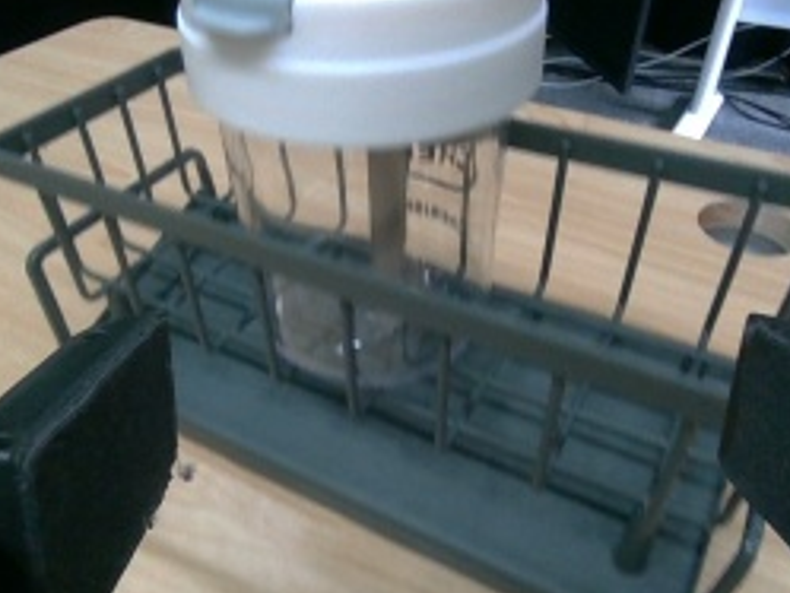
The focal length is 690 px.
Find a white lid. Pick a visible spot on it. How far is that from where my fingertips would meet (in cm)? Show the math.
Where the fingertips would meet: pixel (434, 360), depth ≈ 11.2 cm
White lid: pixel (363, 42), depth ≈ 12.9 cm
Forward = object depth − fingertip depth = 12.9 − 11.2 = 1.7 cm
Right of the fingertips ≈ -1.2 cm
Down from the fingertips ≈ -5.8 cm
Straight-line distance = √(forward² + right² + down²) = √(1.7² + (-1.2)² + (-5.8)²) = 6.2 cm
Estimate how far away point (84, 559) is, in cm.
7.0
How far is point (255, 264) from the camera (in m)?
0.18
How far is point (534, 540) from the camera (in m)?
0.20
